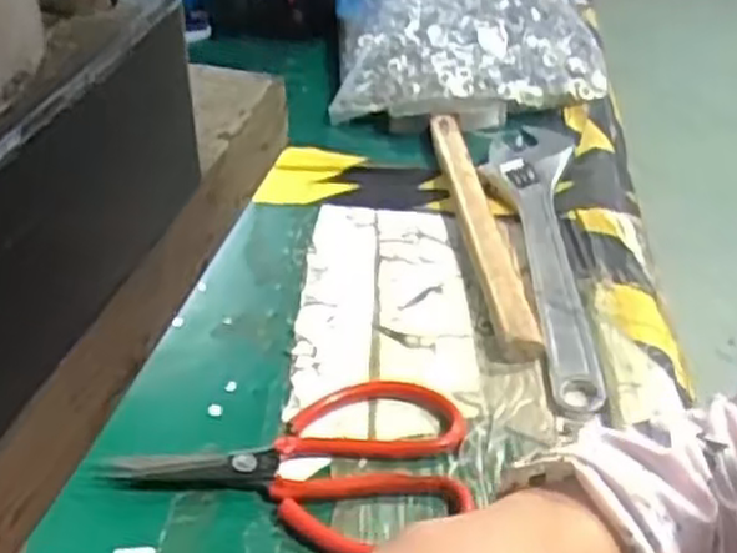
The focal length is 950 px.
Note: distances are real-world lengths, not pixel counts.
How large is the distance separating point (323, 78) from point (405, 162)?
156 millimetres

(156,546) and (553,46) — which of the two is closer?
(156,546)

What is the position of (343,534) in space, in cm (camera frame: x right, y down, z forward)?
(-1.2, 12.8, 47.0)

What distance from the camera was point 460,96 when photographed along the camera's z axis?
786 millimetres

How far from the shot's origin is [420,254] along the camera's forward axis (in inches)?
25.85

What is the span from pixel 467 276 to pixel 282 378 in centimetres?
15.3

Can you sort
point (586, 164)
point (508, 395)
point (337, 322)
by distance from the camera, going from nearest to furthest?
point (508, 395)
point (337, 322)
point (586, 164)

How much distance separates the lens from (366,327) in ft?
1.95

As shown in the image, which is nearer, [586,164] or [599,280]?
[599,280]

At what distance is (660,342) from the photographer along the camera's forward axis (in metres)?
0.56

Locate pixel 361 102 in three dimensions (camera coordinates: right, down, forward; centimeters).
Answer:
(-0.6, -14.3, 78.4)

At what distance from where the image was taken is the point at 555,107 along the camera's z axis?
0.78 metres

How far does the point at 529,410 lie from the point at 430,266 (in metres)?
0.14

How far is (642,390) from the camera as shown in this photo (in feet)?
1.71

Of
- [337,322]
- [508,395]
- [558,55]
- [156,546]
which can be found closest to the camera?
[156,546]

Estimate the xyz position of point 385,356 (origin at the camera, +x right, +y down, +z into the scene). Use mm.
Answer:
(11, 49, 581)

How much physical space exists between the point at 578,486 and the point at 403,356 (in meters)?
0.25

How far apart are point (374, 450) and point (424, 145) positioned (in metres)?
0.33

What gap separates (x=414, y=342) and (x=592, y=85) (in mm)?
331

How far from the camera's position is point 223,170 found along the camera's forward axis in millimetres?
144

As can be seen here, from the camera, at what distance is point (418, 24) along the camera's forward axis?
826 mm

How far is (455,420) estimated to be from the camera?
1.724ft
